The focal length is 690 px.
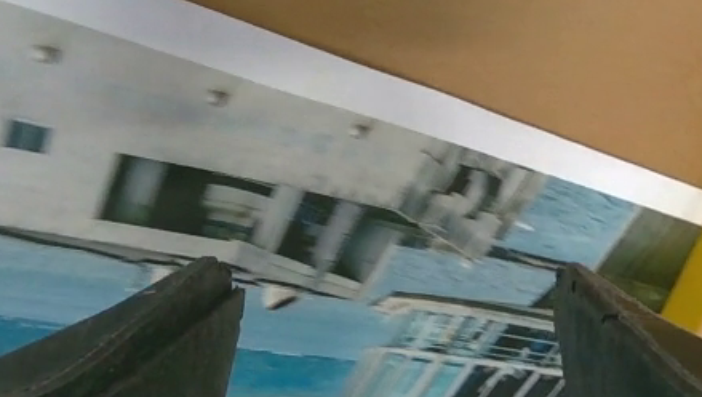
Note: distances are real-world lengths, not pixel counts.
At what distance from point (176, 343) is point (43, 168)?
0.289 ft

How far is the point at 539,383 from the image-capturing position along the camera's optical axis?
0.979 ft

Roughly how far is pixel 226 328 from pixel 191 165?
0.062 metres

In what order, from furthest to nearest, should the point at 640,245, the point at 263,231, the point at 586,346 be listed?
the point at 640,245 → the point at 263,231 → the point at 586,346

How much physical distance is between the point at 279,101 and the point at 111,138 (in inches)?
1.70

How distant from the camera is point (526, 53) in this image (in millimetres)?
196

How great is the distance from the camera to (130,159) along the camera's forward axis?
0.186 metres

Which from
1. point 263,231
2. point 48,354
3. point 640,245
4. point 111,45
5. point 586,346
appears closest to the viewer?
point 48,354

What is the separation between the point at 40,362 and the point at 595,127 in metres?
0.180

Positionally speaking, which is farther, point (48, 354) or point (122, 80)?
point (122, 80)

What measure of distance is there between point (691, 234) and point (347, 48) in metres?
0.168

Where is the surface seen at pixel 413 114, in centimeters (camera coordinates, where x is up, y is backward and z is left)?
(2.4, -19.9, -1.8)

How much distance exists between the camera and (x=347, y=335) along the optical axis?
24.9cm

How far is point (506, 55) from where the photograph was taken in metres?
0.195

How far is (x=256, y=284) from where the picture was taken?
0.732ft

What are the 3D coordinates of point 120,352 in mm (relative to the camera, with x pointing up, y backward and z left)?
(-21, -97, 31)

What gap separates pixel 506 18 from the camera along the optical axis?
0.188m

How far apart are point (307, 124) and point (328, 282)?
0.201ft

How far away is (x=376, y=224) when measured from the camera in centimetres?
22.1

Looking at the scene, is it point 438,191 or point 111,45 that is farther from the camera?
point 438,191

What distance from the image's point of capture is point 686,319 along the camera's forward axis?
0.276 m

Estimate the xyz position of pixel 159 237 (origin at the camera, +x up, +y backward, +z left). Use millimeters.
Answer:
(-11, -203, 54)

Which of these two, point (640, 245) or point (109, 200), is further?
point (640, 245)
